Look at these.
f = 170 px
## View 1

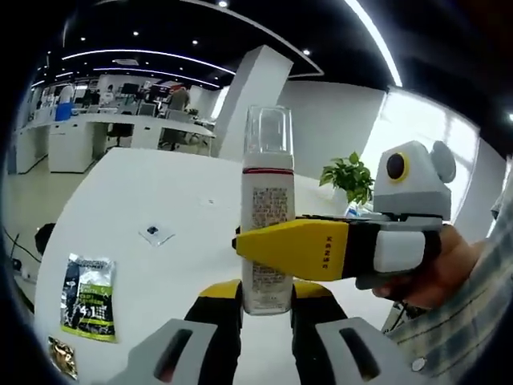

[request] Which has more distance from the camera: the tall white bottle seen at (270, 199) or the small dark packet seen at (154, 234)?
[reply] The small dark packet.
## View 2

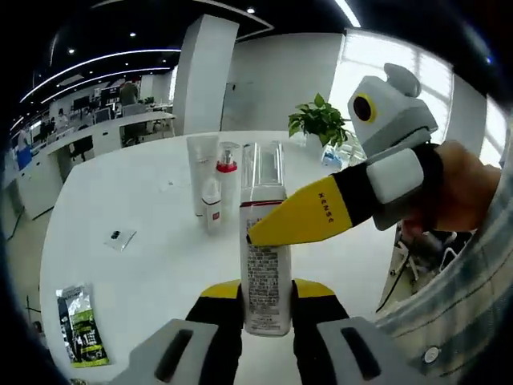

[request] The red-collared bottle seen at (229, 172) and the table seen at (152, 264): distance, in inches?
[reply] Around 8.7 inches.
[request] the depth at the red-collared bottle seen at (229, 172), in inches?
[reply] Around 11.9 inches.
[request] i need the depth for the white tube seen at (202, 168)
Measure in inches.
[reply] Around 10.5 inches.
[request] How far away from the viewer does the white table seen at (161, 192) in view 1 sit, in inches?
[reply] Around 18.3 inches.
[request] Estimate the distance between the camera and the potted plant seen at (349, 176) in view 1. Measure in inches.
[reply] Around 36.9 inches.
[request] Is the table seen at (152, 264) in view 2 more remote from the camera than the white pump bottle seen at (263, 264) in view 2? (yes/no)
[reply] Yes.
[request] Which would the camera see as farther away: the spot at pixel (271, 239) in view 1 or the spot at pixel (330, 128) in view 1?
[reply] The spot at pixel (330, 128) in view 1.
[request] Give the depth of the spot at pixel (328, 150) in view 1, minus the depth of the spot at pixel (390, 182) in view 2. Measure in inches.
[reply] 99.4 inches.
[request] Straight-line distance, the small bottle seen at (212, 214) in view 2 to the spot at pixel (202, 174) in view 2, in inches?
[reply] Around 2.9 inches.
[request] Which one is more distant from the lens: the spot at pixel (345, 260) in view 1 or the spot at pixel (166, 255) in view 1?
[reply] The spot at pixel (166, 255) in view 1.
